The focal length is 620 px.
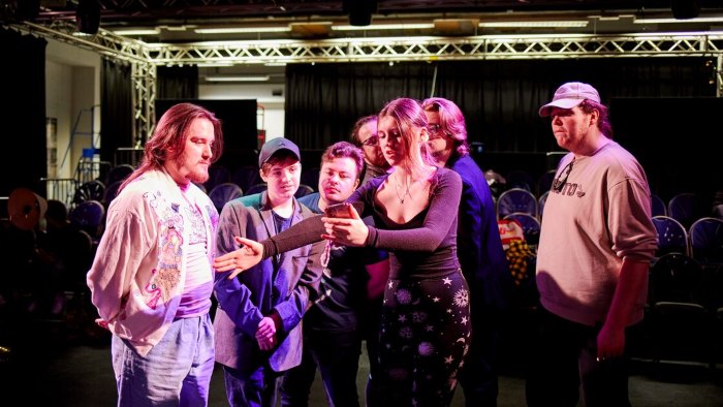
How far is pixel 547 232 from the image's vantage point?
103 inches

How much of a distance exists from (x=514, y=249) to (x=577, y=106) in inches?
82.5

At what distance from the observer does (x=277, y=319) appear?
265 centimetres

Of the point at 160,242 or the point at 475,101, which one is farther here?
the point at 475,101

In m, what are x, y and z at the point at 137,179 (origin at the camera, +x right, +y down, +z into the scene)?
(-0.76, -0.08, 2.13)

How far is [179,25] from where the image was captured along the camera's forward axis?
13.4 metres

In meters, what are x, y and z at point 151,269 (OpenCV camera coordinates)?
(-0.70, 0.22, 2.06)

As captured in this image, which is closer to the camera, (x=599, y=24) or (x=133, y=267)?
(x=133, y=267)

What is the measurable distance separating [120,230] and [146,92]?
1286cm

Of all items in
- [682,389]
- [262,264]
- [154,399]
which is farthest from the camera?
[682,389]

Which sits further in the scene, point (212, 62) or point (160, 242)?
point (212, 62)

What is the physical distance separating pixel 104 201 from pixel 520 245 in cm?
693

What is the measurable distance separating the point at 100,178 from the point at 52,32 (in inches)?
139

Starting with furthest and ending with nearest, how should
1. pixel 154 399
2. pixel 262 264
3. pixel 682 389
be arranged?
pixel 682 389, pixel 262 264, pixel 154 399

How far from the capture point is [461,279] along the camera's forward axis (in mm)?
2152

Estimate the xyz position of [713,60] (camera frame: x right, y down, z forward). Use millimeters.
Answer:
(7385, -3004, 13094)

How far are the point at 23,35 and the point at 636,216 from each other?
1208 cm

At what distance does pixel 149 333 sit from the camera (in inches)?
79.4

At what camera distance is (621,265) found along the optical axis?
2.34 metres

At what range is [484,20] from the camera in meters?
13.3

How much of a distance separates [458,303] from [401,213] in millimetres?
358

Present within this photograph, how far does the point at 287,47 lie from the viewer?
13320mm

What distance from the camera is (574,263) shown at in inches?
96.4
